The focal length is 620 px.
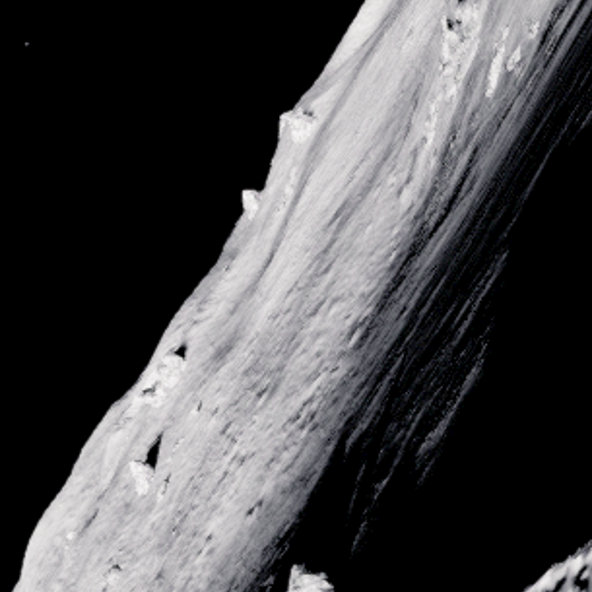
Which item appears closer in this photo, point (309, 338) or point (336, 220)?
point (309, 338)

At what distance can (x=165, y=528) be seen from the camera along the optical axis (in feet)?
152

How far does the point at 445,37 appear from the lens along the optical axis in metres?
29.0

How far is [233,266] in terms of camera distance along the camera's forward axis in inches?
3022

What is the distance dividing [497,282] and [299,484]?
47.5 ft

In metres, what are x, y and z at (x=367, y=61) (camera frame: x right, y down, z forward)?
(6.65, -19.48, 58.34)

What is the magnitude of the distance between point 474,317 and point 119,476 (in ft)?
227

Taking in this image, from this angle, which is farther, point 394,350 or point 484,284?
point 394,350

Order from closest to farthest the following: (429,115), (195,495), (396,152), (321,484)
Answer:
(321,484) < (429,115) < (396,152) < (195,495)

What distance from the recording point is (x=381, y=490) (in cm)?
746

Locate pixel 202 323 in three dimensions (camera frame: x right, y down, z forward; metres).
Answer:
(-10.14, 3.64, 73.48)

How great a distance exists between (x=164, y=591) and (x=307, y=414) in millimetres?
20101

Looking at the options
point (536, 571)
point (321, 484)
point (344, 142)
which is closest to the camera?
point (536, 571)

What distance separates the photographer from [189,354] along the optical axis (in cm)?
6974

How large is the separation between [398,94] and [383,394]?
1384 inches

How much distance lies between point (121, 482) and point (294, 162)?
39.2 m

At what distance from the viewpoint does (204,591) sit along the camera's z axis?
28411 millimetres

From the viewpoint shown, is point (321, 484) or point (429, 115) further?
point (429, 115)

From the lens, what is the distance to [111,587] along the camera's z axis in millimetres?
51689

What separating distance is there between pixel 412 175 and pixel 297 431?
13308 mm

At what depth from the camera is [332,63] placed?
8719cm

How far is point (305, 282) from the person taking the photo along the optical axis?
42198mm

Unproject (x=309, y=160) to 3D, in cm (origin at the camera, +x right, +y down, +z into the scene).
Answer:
(176, -1240, 6419)
